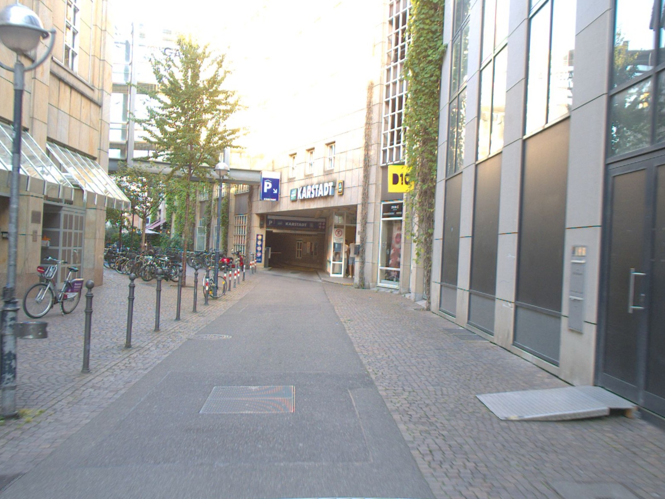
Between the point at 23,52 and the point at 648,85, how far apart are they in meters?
5.87

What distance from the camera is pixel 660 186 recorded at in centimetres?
632

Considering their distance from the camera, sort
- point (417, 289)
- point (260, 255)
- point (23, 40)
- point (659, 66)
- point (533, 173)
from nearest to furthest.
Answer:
point (23, 40) → point (659, 66) → point (533, 173) → point (417, 289) → point (260, 255)

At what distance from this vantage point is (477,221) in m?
13.3

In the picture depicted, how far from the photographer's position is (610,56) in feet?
24.6

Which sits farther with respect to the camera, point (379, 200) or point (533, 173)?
point (379, 200)

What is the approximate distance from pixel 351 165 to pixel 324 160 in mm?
3039

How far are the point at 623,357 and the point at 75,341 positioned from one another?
7644 millimetres

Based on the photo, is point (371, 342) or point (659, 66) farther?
point (371, 342)

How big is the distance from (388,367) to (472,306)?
4.98 m

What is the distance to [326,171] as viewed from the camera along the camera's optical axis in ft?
103

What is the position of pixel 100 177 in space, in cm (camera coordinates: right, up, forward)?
(-674, 199, 1978)

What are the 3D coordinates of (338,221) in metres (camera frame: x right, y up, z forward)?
(0.28, 1.30, 33.68)

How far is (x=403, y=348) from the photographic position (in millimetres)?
10547

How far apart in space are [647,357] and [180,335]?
7796 mm

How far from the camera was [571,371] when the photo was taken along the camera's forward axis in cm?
815

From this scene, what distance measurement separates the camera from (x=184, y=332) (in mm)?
12432

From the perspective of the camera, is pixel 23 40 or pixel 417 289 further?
pixel 417 289

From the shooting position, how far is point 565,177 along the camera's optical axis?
877 centimetres

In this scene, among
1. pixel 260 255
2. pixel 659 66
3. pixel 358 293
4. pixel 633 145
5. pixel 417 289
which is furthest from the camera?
pixel 260 255

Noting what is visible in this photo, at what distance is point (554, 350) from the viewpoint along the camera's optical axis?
8895 millimetres

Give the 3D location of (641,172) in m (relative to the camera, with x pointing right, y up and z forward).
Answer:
(3.04, 0.72, 6.80)

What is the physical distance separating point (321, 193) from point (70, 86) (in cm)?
1458
